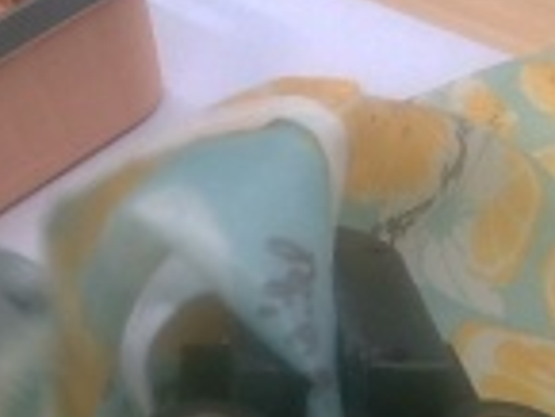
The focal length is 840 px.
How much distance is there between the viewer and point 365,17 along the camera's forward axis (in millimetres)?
450

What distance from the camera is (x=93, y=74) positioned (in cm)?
37.2

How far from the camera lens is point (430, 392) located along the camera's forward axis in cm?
7.7

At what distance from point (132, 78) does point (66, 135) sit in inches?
1.61

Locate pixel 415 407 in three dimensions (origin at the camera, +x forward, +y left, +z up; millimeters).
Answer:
(77, -13, -18)

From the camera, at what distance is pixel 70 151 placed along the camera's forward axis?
384 mm

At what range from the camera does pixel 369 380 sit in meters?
0.076

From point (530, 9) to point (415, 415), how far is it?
410 mm

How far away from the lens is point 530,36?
17.01 inches

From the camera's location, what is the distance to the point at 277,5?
18.52 inches

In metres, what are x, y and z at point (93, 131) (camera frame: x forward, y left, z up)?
(0.388, 0.086, 0.036)

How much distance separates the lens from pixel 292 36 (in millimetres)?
446

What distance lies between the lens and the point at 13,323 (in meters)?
0.104

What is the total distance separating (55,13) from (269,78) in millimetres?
120

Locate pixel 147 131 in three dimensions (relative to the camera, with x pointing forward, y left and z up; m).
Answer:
(0.405, 0.064, 0.037)
